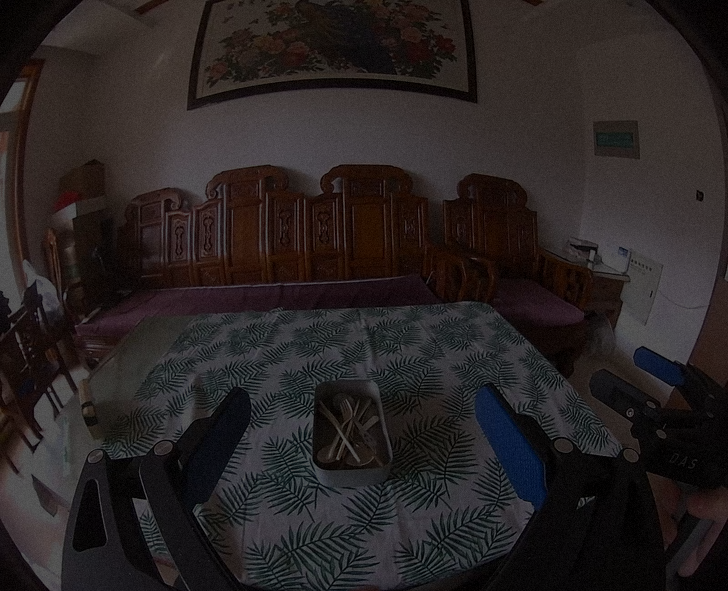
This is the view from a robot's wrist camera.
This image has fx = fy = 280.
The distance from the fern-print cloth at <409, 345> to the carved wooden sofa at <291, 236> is 1.05 meters.
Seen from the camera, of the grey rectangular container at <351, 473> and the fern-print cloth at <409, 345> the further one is the fern-print cloth.
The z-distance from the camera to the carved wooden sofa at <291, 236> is 1.50 meters.
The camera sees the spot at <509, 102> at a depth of 1.30 meters.
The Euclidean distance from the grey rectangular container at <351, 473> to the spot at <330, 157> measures 1.55 meters.
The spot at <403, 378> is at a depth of 0.63 meters.
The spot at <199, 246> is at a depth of 1.46 meters.
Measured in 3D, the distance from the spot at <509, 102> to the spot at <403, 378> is 1.91 meters.
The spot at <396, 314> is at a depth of 0.92 meters.
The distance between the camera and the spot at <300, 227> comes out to 1.49 meters.
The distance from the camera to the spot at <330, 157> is 1.43 meters.
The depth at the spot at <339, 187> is 1.47 meters.
